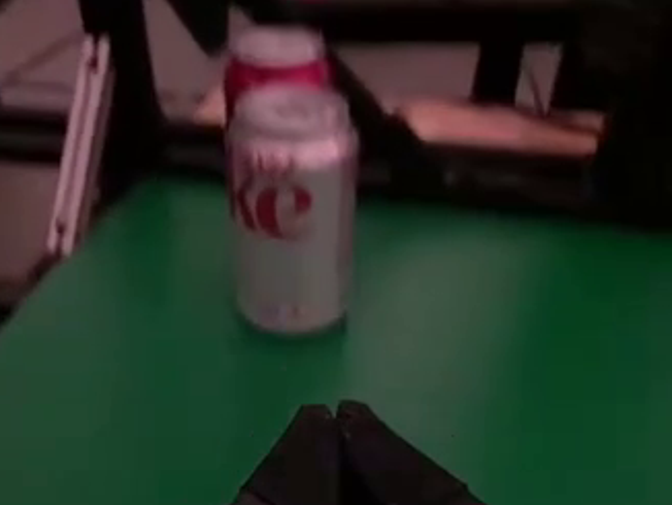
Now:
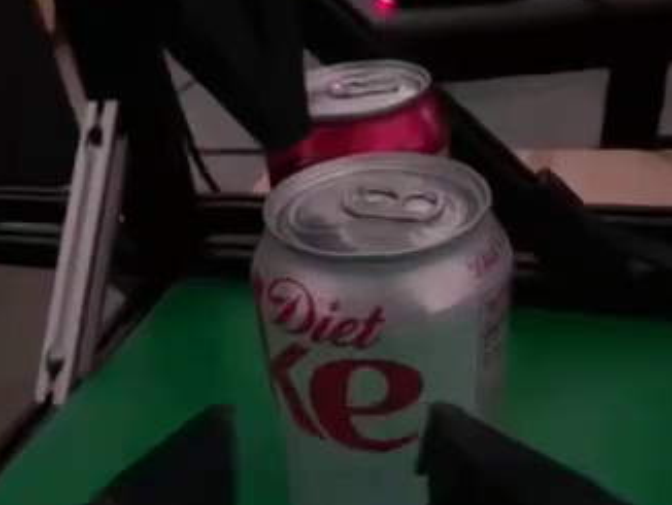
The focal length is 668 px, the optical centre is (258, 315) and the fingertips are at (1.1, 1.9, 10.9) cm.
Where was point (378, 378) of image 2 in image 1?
[291, 196]
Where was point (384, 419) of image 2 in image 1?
[292, 221]
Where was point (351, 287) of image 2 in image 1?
[279, 147]
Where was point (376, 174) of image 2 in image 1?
[291, 95]
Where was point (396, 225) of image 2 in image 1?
[302, 119]
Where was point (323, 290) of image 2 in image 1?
[265, 148]
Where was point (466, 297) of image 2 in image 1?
[335, 158]
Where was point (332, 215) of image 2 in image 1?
[269, 113]
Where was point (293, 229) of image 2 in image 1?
[252, 119]
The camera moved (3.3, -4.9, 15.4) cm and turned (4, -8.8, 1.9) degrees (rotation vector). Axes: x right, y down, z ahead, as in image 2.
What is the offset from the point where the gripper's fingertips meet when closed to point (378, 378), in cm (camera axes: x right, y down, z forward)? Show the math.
Match in image 1: (291, 196)
Lens distortion: small
Corrected for the turn = (291, 196) rotated by (-4, 8.8, -1.9) degrees = (391, 239)
Disparity in y = 239 - 378 = -139 px
Pixels from centre = 239 - 315 = -76 px
Depth = (focal length · move down - pixels from centre · move ahead) / disparity = (668 · (-4.9) - (-76) · 15.4) / (-139) = (-3273.2 - (-1170.4)) / (-139) = -2102.8 / (-139) = 15.1 cm
Right of the camera = (x - centre x) · depth / focal length = (378 - 258) · 15.1 / 668 = 2.7 cm
Down from the camera = (y - centre y) · depth / focal length = (378 - 315) · 15.1 / 668 = 1.4 cm
Offset = (right, down, depth) - fingertips = (2.7, 1.4, 15.1) - (1.1, 1.9, 10.9) = (1.6, -0.5, 4.2) cm
Would closing now pinch that exact spot? no
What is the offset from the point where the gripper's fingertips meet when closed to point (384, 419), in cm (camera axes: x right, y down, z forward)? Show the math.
Match in image 1: (292, 221)
Lens distortion: small
Corrected for the turn = (292, 221) rotated by (-4, 8.8, -1.9) degrees = (393, 264)
Disparity in y = 264 - 419 = -155 px
Pixels from centre = 264 - 315 = -51 px
Depth = (focal length · move down - pixels from centre · move ahead) / disparity = (668 · (-4.9) - (-51) · 15.4) / (-155) = (-3273.2 - (-785.4)) / (-155) = -2487.8 / (-155) = 16.1 cm
Right of the camera = (x - centre x) · depth / focal length = (384 - 258) · 16.1 / 668 = 3.0 cm
Down from the camera = (y - centre y) · depth / focal length = (419 - 315) · 16.1 / 668 = 2.5 cm
Offset = (right, down, depth) - fingertips = (3.0, 2.5, 16.1) - (1.1, 1.9, 10.9) = (1.9, 0.6, 5.2) cm
Would closing now pinch that exact spot? no
